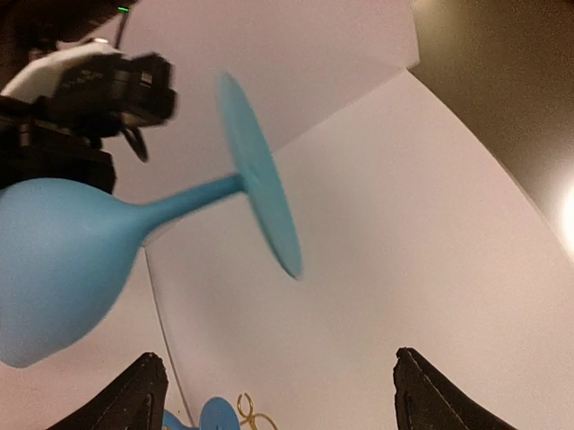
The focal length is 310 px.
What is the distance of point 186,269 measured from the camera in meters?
0.81

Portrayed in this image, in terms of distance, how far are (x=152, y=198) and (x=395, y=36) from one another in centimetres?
72.0

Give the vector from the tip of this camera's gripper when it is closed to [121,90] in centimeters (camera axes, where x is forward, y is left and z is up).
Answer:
(0.1, 5.7, 9.7)

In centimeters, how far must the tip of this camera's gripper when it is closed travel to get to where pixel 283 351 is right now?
57.8

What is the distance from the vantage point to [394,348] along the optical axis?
528 millimetres

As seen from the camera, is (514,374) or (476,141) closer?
(514,374)

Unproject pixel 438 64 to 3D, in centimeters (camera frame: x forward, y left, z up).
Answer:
(75.2, -46.2, 44.3)

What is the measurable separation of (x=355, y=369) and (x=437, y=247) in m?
0.29

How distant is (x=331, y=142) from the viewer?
74.7cm

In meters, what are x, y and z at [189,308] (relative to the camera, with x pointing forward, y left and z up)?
(0.757, 0.238, -0.243)

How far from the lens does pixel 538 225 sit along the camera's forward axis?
47.8 cm

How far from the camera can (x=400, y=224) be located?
0.61m

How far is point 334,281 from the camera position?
0.63 meters

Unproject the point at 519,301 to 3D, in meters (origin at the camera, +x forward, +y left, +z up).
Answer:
(0.450, -0.455, -0.164)

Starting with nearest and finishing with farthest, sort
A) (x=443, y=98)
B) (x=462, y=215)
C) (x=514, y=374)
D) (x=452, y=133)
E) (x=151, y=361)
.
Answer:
(x=151, y=361) < (x=514, y=374) < (x=462, y=215) < (x=452, y=133) < (x=443, y=98)

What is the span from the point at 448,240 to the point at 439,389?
57.0cm

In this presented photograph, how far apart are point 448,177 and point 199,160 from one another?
1.865ft

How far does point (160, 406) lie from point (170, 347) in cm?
75.6

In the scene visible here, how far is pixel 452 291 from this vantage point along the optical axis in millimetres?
518

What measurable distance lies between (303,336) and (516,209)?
52.3 centimetres

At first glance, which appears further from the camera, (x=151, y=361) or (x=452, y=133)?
(x=452, y=133)

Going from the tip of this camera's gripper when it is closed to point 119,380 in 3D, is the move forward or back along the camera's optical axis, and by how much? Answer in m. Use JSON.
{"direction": "back", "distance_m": 0.021}

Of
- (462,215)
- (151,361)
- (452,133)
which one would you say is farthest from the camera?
(452,133)

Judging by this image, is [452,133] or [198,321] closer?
[452,133]

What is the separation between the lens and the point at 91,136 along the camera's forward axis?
15.8 cm

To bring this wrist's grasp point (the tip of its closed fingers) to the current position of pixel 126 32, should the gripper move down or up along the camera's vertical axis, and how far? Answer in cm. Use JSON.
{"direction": "up", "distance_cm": 35.6}

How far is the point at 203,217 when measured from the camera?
33.18 inches
